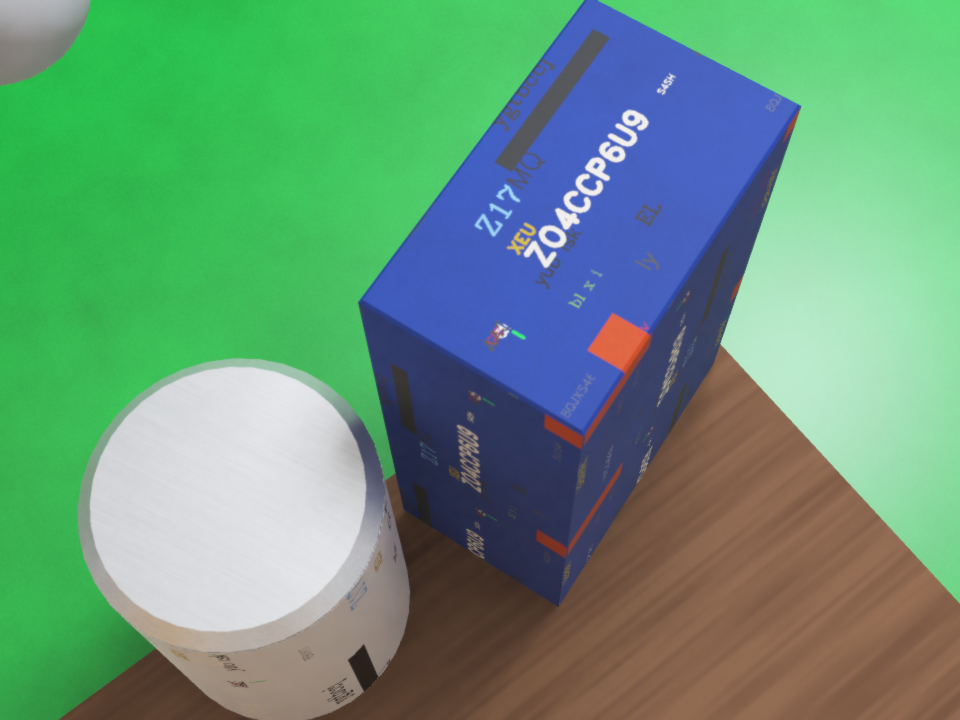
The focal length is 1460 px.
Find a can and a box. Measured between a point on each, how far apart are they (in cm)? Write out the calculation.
Can: pixel (249, 537), depth ≈ 34.4 cm
Box: pixel (570, 292), depth ≈ 31.7 cm
Offset across the image ≈ 9.3 cm
Depth offset = 34.4 − 31.7 = 2.7 cm
Distance = √(offset across the image² + depth offset²) = √(9.3² + 2.7²) = 9.7 cm
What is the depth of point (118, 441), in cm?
35.4
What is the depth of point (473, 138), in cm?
51.3
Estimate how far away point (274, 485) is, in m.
0.349
